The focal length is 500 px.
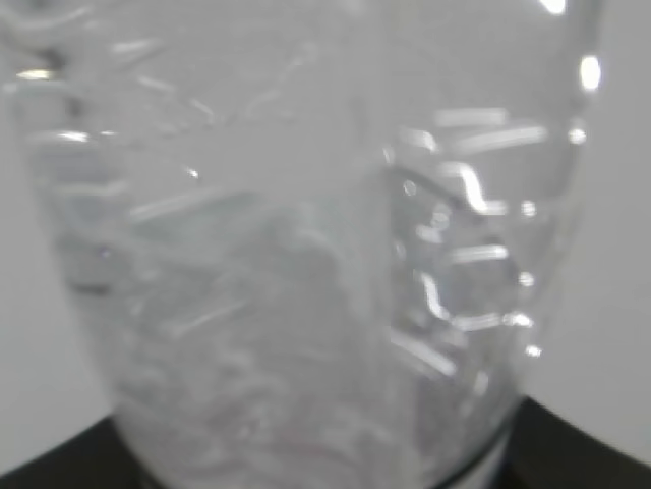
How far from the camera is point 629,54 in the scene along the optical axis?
263 millimetres

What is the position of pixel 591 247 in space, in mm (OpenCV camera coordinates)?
(129, 10, 246)

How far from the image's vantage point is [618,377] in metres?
0.227

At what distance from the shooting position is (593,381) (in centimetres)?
23.0

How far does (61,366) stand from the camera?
335 millimetres

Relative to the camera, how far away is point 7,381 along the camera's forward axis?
0.336 meters

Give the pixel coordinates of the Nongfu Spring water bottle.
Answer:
(306, 256)

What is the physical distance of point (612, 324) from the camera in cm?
23.3

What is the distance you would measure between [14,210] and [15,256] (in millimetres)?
32

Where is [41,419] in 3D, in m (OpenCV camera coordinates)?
(-0.191, 0.128, 0.334)

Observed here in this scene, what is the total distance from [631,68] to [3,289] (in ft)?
1.360

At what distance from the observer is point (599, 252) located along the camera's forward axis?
0.244 m

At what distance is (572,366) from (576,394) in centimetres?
1.3

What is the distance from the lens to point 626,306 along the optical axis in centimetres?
23.3
